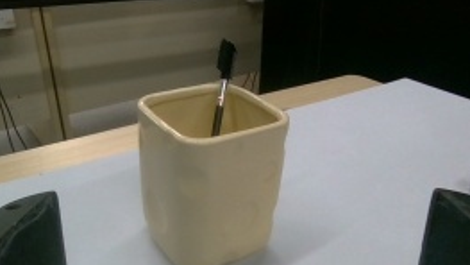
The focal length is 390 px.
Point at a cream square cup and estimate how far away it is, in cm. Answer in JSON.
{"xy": [209, 176], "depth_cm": 22.3}
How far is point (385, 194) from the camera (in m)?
0.368
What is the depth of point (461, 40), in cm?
103.4
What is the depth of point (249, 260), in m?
0.290
